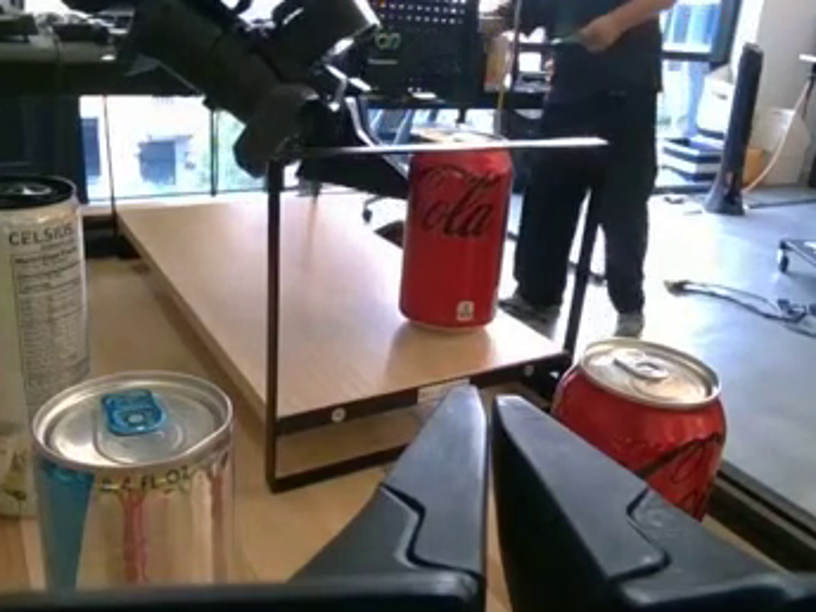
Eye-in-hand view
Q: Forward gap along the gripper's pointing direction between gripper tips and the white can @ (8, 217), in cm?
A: about 20.7 centimetres
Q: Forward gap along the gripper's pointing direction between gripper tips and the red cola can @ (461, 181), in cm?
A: about 34.8 centimetres
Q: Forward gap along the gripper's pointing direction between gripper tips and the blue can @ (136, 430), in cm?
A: about 8.4 centimetres
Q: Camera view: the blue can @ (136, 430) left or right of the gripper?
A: left
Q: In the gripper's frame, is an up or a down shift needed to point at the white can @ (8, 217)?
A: down
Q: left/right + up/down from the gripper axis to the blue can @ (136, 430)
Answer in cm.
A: left 9.0 centimetres, then down 5.2 centimetres
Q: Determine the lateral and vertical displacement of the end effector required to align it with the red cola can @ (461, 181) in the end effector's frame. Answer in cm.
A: right 0.6 centimetres, then down 4.2 centimetres
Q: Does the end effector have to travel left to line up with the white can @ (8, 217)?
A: yes
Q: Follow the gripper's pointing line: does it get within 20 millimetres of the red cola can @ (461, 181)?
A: no
